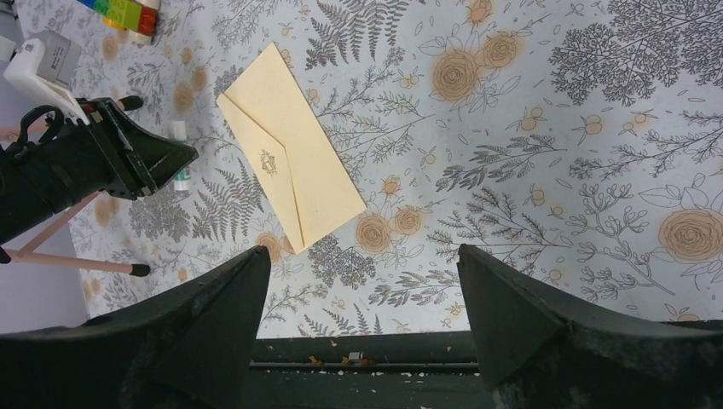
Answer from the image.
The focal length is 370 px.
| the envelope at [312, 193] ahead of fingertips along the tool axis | 19 centimetres |
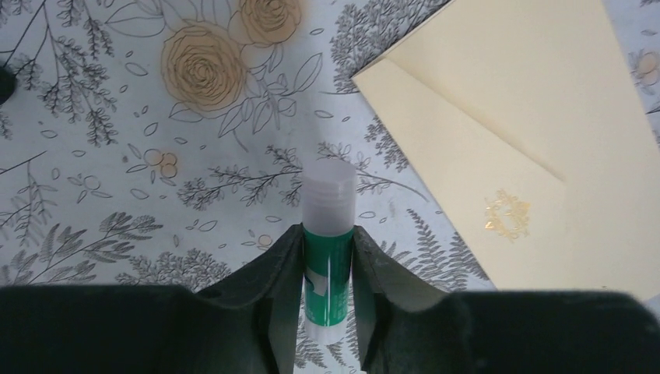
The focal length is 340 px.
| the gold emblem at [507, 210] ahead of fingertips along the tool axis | 3 centimetres |
